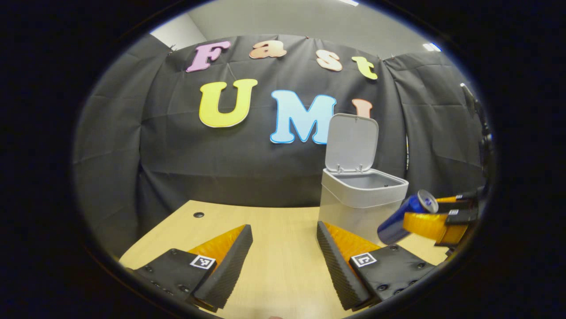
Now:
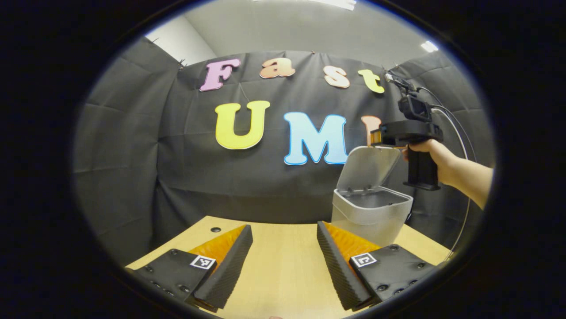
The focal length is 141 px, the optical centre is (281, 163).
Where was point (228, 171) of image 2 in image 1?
[212, 151]
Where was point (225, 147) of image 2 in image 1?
[209, 126]
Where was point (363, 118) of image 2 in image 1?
[354, 101]
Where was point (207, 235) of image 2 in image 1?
[191, 221]
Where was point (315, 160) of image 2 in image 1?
[303, 139]
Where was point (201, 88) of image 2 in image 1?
[188, 69]
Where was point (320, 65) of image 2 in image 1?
[313, 49]
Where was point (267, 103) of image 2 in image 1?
[254, 82]
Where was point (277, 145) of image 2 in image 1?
[263, 122]
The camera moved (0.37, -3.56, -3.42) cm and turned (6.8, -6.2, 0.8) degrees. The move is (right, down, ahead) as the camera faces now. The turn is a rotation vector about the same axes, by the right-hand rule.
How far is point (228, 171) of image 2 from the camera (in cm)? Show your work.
Same point in image 1: (212, 151)
Lens distortion: too large to triangulate
Depth by eye ~ 77.7 cm
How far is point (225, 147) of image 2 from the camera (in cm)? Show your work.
Same point in image 1: (209, 126)
Lens distortion: too large to triangulate
Depth by eye ~ 77.5 cm
